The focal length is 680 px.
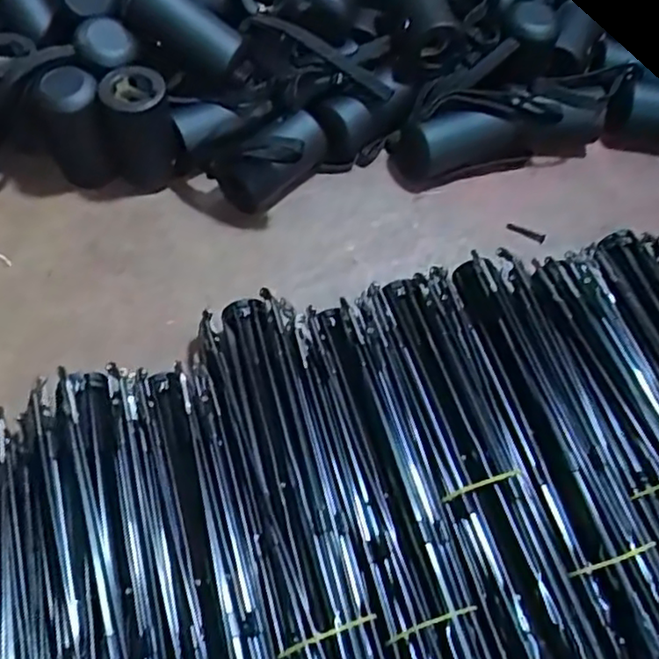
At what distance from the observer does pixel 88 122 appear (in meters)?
0.355

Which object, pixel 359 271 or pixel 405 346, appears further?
pixel 359 271

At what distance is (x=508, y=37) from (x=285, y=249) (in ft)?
0.579

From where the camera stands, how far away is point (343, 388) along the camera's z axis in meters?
0.303

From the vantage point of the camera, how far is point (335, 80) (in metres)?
0.401

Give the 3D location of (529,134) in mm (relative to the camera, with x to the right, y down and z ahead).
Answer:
(116, -113, 394)

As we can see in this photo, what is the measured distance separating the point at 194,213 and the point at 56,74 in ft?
0.319

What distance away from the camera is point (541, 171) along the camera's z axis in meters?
0.410

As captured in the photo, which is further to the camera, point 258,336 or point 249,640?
point 258,336

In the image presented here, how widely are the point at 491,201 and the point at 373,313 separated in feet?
0.406

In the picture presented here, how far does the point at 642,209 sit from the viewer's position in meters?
0.385

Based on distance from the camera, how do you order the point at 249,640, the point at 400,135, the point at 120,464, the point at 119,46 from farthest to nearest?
the point at 400,135
the point at 119,46
the point at 120,464
the point at 249,640

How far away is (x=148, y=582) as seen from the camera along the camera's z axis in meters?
0.260

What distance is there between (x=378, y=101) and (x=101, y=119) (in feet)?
0.498

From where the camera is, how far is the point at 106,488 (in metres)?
0.275

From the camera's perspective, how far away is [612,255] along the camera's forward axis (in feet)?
1.173

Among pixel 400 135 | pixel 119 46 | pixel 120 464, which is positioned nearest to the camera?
pixel 120 464

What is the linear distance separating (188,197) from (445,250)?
0.149 meters

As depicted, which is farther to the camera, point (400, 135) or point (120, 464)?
point (400, 135)

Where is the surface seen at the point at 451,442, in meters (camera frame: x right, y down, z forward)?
(0.052, 0.049, 0.292)

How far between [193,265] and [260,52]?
0.407 feet

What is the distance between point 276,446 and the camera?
29.3cm

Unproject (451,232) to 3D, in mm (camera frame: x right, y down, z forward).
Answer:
(69, -55, 386)
